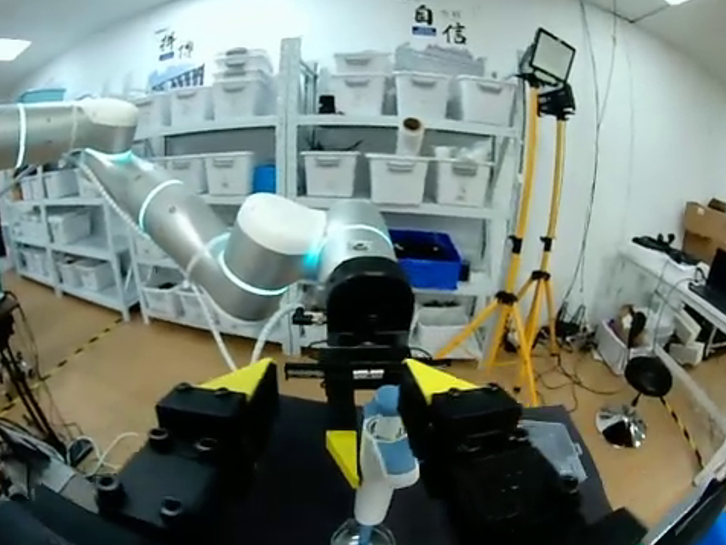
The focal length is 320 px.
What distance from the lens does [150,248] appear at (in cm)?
178.2

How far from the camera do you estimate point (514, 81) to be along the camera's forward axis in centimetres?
125.3

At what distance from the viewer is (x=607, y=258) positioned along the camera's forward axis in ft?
6.495

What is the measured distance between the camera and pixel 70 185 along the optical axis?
1.829 meters

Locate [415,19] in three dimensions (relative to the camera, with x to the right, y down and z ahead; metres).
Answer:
(0.379, -1.628, 1.599)

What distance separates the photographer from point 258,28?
5.556ft

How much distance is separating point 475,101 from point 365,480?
1581mm

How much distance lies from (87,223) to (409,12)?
3.205 meters

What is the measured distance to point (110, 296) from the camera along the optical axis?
2.062 metres

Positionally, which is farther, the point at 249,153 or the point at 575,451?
the point at 249,153

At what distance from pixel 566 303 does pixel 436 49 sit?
2.037 meters

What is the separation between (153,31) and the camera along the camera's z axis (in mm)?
1695

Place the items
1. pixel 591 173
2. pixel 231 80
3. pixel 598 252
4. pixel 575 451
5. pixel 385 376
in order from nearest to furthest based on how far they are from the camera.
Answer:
1. pixel 385 376
2. pixel 575 451
3. pixel 231 80
4. pixel 591 173
5. pixel 598 252

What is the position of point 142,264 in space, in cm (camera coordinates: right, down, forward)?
(-163.9, -2.8, 200.2)

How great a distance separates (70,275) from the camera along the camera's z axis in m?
2.041

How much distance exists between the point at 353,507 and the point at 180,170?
73.46 inches

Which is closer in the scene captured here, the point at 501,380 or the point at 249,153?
the point at 249,153

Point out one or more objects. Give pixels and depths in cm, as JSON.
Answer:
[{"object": "pipette", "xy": [379, 467], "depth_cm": 14.8}]
